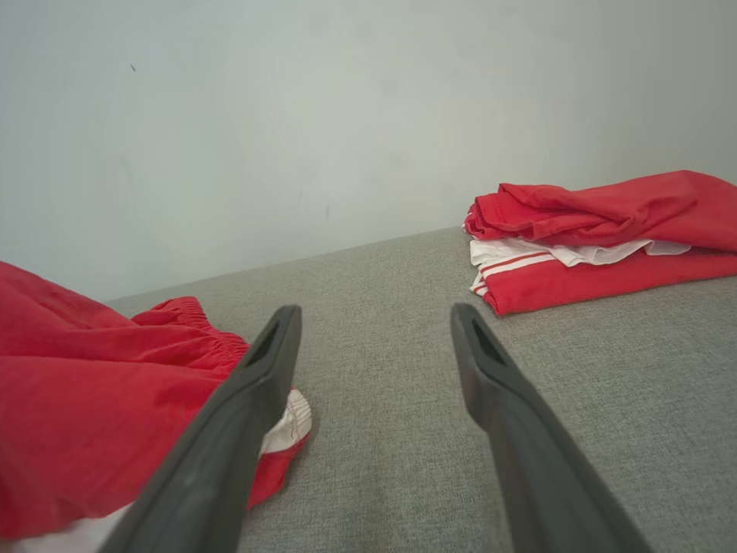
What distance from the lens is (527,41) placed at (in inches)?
17.37

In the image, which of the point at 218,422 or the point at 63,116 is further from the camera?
the point at 63,116

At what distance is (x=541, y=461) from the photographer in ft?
0.218

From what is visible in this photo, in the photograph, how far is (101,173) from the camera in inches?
21.55

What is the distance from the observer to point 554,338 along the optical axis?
224 mm

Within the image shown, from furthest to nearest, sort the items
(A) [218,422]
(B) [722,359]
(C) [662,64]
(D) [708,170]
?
(D) [708,170]
(C) [662,64]
(B) [722,359]
(A) [218,422]

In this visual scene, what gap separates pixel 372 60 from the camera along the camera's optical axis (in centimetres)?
46.2

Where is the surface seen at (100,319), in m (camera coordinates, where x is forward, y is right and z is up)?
(0.190, -0.132, -0.021)

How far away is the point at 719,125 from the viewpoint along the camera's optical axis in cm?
46.7

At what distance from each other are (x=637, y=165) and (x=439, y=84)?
0.991 ft

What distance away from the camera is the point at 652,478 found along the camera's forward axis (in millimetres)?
148

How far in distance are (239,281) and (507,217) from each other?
280 mm

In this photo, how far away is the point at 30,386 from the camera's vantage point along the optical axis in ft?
0.509

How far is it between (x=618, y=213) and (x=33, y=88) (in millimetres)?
693

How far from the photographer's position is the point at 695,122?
1.540 ft

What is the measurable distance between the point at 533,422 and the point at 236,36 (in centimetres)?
53.6

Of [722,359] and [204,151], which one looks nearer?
[722,359]

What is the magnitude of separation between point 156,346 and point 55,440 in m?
0.050

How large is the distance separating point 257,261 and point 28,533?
46.0 cm

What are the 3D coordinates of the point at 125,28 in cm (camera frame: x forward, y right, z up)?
(45.8, -29.7, 30.3)

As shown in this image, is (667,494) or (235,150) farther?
(235,150)

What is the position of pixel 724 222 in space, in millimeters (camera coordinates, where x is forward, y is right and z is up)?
(249, 254, 39)

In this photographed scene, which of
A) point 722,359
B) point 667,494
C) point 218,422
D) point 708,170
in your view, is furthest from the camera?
point 708,170
